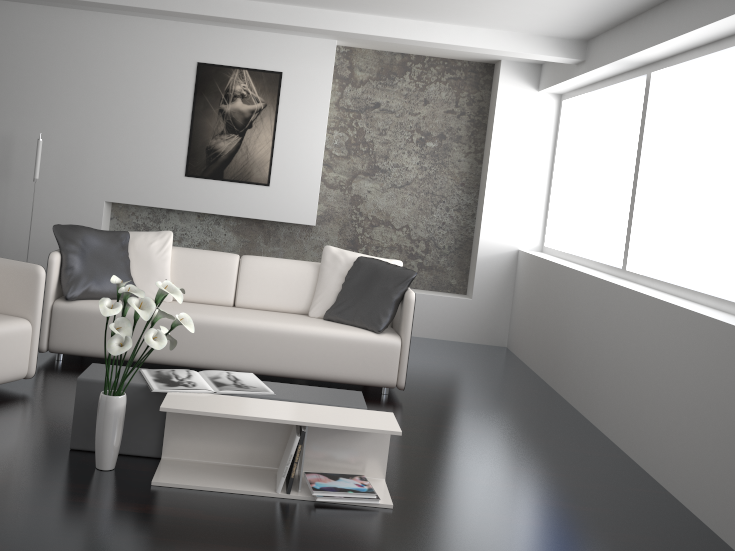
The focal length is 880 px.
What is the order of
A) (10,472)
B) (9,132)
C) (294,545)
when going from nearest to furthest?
(294,545), (10,472), (9,132)

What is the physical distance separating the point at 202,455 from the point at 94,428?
480 mm

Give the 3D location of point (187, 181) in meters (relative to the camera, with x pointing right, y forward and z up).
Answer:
(-1.57, 7.60, 0.82)

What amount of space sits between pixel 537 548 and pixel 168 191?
5104 millimetres

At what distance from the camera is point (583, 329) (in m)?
5.84

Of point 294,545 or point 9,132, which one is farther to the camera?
point 9,132

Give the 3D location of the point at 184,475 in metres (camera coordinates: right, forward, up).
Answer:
(-0.75, 3.63, -0.81)

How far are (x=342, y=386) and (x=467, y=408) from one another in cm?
79

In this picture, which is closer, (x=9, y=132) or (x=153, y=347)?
(x=153, y=347)

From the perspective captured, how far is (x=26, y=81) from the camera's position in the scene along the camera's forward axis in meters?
7.42

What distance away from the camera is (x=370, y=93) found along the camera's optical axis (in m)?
7.88

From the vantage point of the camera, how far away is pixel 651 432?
461cm

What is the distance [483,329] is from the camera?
25.9ft

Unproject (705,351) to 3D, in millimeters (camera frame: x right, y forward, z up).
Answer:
(1523, 4092, -338)

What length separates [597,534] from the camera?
3659 mm

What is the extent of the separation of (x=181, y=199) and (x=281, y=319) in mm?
2527

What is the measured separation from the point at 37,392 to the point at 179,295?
151cm

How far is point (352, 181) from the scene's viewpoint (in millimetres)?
7953

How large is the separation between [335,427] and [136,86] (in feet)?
16.0

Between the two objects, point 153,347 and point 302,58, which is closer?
point 153,347

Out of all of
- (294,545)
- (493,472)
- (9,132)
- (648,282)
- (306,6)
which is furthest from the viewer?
(9,132)

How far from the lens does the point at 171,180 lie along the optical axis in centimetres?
759

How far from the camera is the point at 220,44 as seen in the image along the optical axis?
7.48 m
